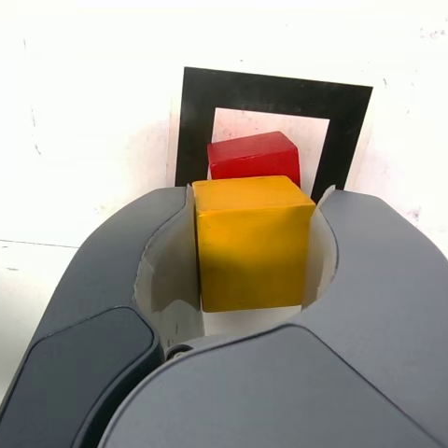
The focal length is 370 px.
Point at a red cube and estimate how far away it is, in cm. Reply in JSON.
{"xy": [254, 156], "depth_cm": 16.2}
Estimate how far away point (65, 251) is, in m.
0.229
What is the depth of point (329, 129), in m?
0.195
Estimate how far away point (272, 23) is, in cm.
17.3
